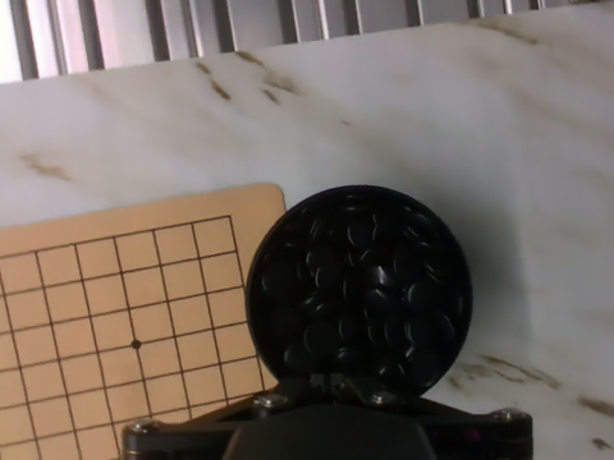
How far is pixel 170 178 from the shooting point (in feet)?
1.174

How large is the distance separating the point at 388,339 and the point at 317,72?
168 millimetres

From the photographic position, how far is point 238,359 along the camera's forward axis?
0.362 m

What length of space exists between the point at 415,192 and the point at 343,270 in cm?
7.6

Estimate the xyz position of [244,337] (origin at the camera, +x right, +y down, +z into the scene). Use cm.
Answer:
(-3.8, 6.7, 36.1)

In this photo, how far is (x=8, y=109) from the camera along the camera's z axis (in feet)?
1.161

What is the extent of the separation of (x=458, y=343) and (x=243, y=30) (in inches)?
8.93

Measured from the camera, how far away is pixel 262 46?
1.174 ft

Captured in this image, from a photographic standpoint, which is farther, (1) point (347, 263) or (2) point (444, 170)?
(2) point (444, 170)

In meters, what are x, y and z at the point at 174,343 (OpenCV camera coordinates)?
(-0.081, 0.069, 0.360)

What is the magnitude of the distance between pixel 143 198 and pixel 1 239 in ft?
0.281

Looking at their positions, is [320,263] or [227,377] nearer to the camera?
[320,263]

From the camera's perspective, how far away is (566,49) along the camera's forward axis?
36.1 centimetres

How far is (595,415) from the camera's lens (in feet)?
1.215

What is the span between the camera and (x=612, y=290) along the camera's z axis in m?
0.368

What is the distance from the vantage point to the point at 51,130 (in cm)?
35.5

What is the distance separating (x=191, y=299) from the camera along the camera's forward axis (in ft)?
1.180

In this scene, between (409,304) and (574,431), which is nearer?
(409,304)

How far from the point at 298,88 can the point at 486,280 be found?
170mm

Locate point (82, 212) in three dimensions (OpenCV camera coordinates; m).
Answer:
(-0.135, -0.010, 0.357)

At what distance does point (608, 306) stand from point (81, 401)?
1.105 feet
